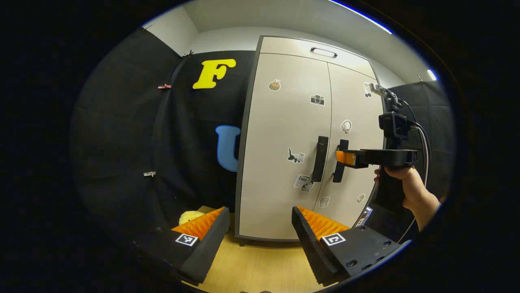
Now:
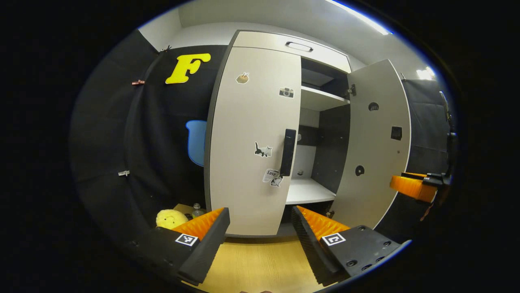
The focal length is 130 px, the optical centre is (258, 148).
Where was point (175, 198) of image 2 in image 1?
[200, 200]
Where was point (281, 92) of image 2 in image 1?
[312, 99]
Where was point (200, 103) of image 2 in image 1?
[229, 108]
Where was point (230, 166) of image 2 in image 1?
[263, 171]
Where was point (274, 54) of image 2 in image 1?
[302, 61]
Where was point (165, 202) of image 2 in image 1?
[190, 204]
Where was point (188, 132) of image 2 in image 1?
[217, 136]
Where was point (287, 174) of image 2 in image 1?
[318, 180]
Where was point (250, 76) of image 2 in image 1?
[281, 83]
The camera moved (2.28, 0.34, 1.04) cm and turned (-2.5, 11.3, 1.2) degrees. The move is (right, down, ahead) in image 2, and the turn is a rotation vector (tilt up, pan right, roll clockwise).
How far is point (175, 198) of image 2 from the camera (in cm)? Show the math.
In image 1: (200, 200)
Lens distortion: too large to triangulate
Depth by eye ~ 72.0 cm
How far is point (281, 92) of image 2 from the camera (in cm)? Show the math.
In image 1: (312, 99)
Lens distortion: too large to triangulate
Depth by eye ~ 36.0 cm
